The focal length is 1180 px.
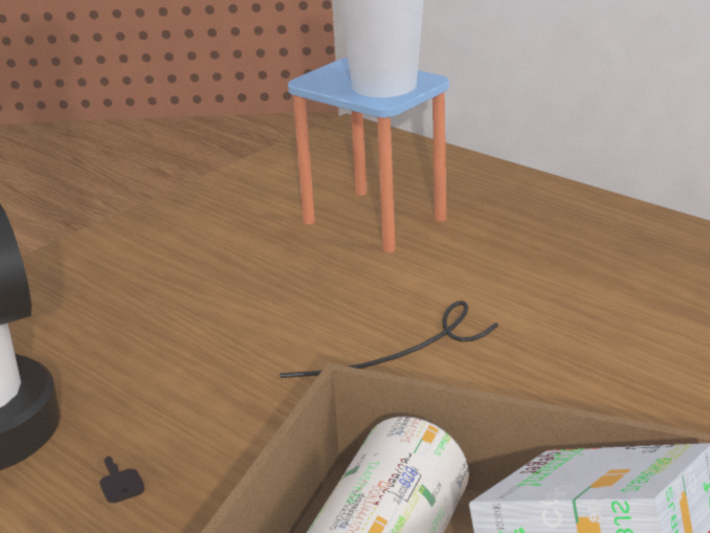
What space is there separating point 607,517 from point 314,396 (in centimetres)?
21.7

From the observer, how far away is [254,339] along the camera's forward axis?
916 millimetres

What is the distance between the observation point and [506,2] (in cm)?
111.4

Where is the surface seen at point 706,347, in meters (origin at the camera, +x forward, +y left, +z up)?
(0.876, -0.260, -0.060)

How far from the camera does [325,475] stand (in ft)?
2.470

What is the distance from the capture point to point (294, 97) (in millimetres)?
1029

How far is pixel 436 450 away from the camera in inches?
26.86

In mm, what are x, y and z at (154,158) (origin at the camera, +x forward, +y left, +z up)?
(2841, 484, 260)

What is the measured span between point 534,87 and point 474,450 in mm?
504

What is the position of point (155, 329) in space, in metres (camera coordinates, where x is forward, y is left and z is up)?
(0.937, 0.159, -0.050)

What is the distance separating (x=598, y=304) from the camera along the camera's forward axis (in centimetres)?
93.7

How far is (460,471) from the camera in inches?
27.21

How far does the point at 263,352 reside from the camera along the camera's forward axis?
899 millimetres

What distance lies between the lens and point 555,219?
3.511 ft

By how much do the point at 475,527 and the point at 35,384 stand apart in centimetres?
35.9

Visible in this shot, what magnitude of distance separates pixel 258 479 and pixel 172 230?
1.552 feet
